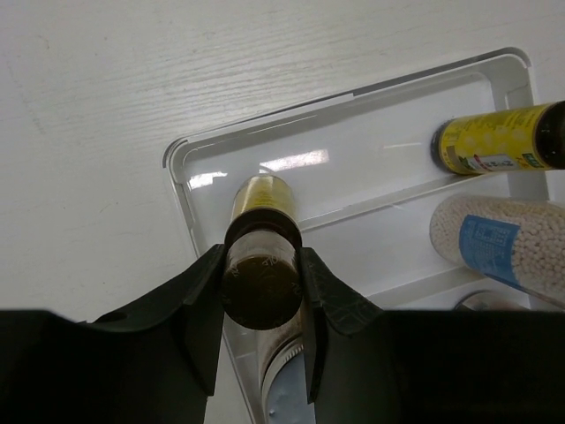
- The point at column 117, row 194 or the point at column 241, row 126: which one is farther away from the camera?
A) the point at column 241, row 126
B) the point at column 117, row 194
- B) the point at column 117, row 194
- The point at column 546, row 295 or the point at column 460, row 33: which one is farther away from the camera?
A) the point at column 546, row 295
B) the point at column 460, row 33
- B) the point at column 460, row 33
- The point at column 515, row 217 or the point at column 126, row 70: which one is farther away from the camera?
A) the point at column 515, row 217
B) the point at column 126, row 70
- B) the point at column 126, row 70
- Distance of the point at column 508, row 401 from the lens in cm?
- 2.9cm
